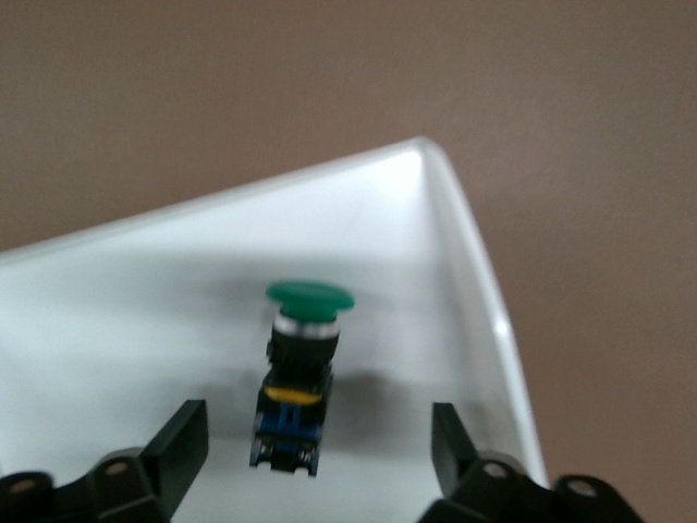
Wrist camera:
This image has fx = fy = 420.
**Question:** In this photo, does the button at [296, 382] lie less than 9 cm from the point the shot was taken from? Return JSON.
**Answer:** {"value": false}

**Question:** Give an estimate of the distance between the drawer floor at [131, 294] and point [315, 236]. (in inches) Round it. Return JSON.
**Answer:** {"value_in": 4}

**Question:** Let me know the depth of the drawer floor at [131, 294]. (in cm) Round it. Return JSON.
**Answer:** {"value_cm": 20}

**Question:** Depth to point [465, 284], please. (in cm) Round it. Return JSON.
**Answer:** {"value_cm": 20}

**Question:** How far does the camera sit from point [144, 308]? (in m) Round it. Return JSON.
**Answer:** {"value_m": 0.21}

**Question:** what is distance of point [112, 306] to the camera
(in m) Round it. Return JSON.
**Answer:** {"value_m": 0.21}

